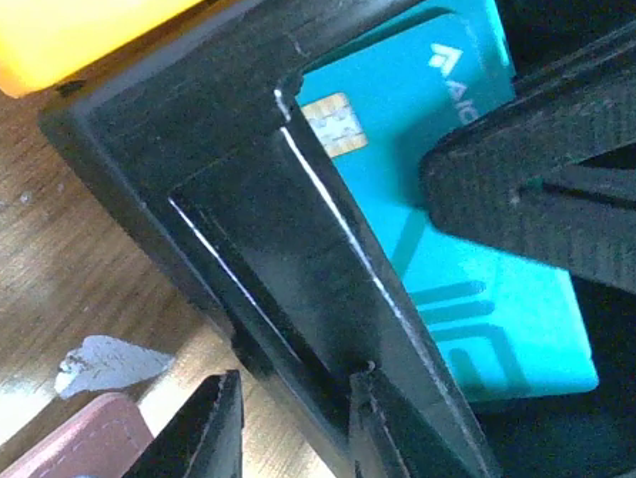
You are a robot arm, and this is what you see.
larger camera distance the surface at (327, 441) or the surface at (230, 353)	the surface at (230, 353)
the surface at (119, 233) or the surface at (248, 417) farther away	the surface at (248, 417)
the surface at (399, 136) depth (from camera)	3.6 inches
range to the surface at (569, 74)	3.3 inches
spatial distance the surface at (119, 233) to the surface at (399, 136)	2.1 inches
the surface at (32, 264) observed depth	3.5 inches
